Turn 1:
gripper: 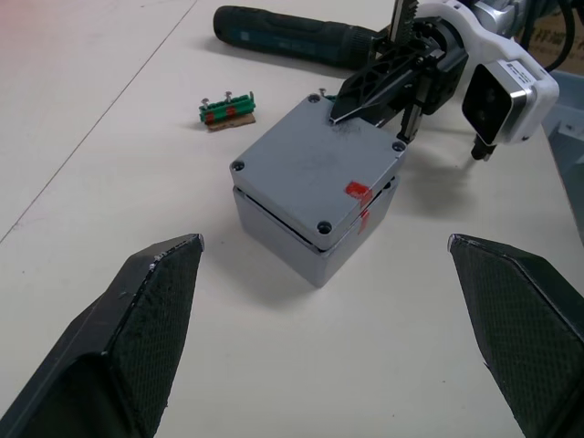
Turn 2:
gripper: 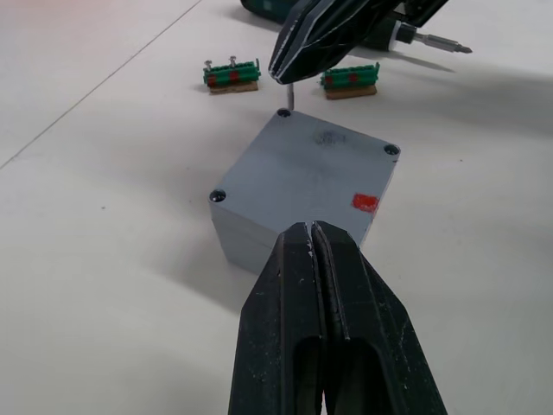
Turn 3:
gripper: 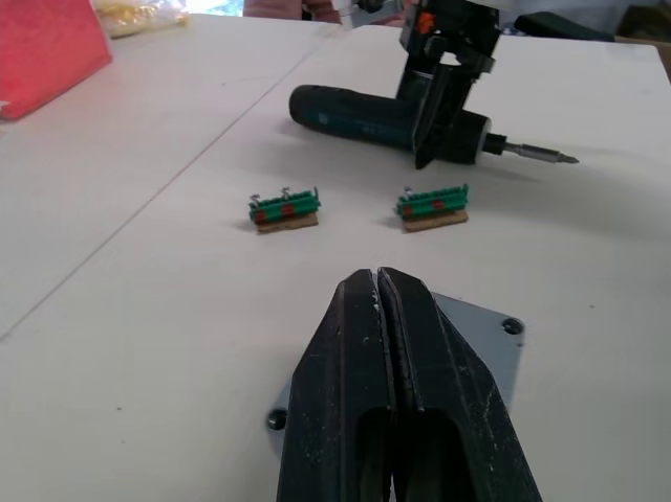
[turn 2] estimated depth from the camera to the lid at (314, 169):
7 inches.
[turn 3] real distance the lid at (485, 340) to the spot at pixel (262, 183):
9 inches.
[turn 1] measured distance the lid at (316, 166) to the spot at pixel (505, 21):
7 inches.
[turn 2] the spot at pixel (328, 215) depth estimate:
6 inches.
